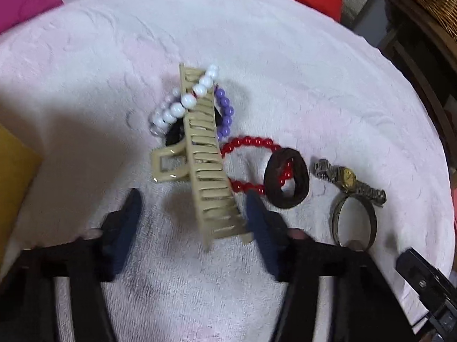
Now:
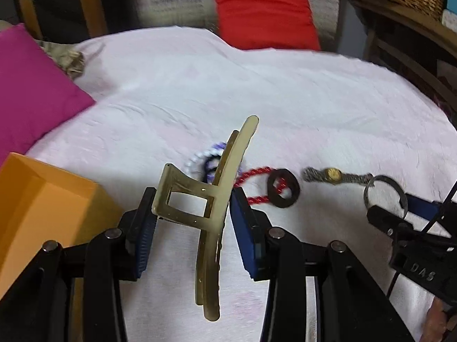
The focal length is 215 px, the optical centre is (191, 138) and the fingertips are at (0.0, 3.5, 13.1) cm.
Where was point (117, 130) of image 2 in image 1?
[72, 37]
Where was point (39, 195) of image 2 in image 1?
out of view
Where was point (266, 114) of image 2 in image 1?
[277, 65]
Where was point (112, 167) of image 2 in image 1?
[49, 88]
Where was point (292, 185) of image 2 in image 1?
[300, 179]
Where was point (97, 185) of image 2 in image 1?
out of view
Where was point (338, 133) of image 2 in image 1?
[360, 123]
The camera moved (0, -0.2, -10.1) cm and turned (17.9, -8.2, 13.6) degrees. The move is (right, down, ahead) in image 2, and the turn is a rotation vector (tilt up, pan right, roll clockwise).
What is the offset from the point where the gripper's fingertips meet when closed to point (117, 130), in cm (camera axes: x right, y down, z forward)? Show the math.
Same point in image 1: (72, 37)
Lens distortion: too large to triangulate
Depth ≈ 35.9 cm
Right of the camera ≈ -13.0 cm
Down from the camera ≈ -1.4 cm
From the fingertips = (right, down, depth) - fingertips = (-13.0, -1.4, 35.9) - (0.0, 3.5, 13.1) = (-13.0, -4.9, 22.8) cm
Between the fingers? no
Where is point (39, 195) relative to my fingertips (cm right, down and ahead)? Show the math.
Same point in image 1: out of view, so can't triangulate
Depth ≈ 25.5 cm
Right of the camera ≈ -22.8 cm
Down from the camera ≈ 8.5 cm
From the fingertips = (right, down, depth) - fingertips = (-22.8, 8.5, 25.5) - (0.0, 3.5, 13.1) = (-22.8, 5.0, 12.4) cm
Between the fingers? no
